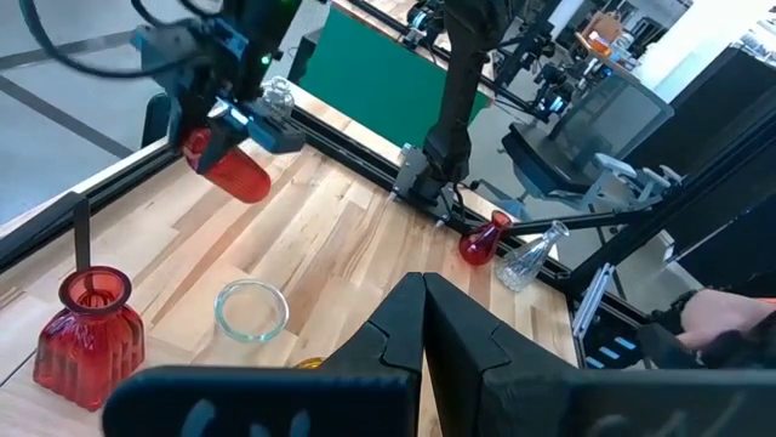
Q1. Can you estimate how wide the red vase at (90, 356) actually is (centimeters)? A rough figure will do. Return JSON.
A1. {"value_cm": 8}

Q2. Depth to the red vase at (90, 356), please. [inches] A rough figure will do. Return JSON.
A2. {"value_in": 10}

